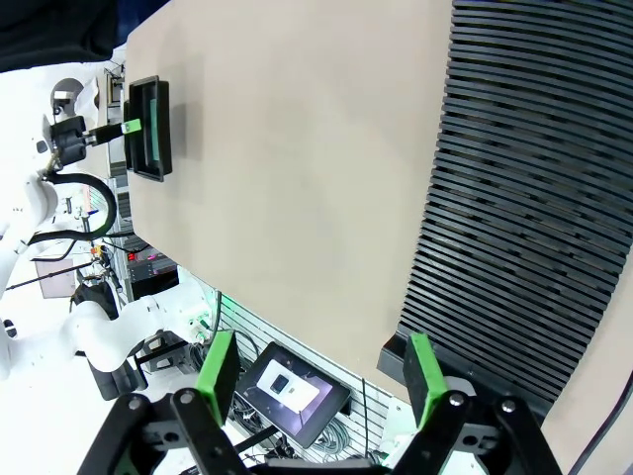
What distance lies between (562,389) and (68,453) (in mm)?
3230

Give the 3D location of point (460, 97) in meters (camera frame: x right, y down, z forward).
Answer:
(0.118, -0.123, 0.258)

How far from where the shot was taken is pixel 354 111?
0.357 m

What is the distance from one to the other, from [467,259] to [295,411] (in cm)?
53.0

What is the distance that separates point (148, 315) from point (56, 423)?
257.9 centimetres

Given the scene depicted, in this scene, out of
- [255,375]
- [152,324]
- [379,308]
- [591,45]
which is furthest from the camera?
[152,324]

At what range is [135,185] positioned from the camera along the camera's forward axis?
88.7cm

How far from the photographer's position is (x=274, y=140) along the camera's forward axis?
17.86 inches

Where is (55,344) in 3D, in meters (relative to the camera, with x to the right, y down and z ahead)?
(-0.623, 0.234, 0.659)

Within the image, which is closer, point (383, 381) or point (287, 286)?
point (383, 381)

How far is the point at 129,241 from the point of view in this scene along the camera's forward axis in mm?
1907

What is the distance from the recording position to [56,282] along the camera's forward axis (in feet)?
8.011

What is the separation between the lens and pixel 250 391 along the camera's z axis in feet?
2.417

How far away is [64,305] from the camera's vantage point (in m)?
2.674

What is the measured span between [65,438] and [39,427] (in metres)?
0.307

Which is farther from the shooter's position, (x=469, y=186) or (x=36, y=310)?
(x=36, y=310)

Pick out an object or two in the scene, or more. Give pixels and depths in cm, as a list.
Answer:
- rack (524,168): 23.6 cm

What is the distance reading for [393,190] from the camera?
0.350m
